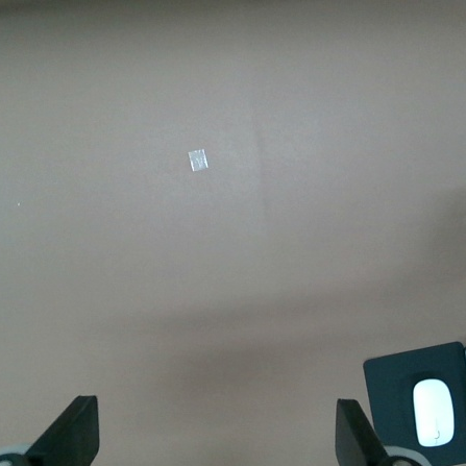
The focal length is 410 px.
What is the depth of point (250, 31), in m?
0.595
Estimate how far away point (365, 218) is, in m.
0.622
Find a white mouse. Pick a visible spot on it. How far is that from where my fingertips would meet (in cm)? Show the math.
Where the fingertips would meet: pixel (218, 407), depth ≈ 16.4 cm
White mouse: pixel (432, 396), depth ≈ 63.5 cm
Forward = object depth - fingertip depth = 63.5 - 16.4 = 47.1 cm
Right of the fingertips ≈ 30.8 cm
Down from the fingertips ≈ 16.2 cm
Total distance = √(forward² + right² + down²) = √(47.1² + 30.8² + 16.2²) = 58.6 cm
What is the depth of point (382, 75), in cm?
60.0
